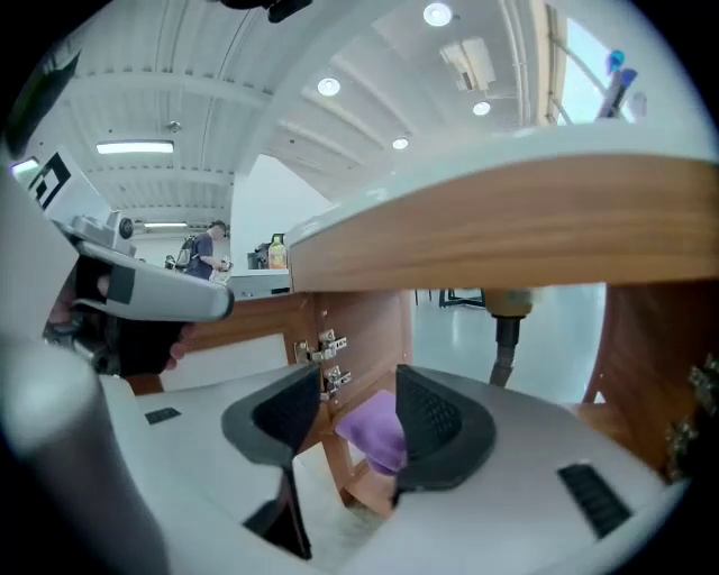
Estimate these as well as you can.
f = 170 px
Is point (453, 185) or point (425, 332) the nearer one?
point (453, 185)
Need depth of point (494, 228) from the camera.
3.4 inches
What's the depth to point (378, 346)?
15.8 inches
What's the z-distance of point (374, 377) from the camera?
15.2 inches
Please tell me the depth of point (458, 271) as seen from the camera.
4.1 inches
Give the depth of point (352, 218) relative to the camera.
6.5 inches
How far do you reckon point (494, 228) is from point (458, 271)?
1.4 inches
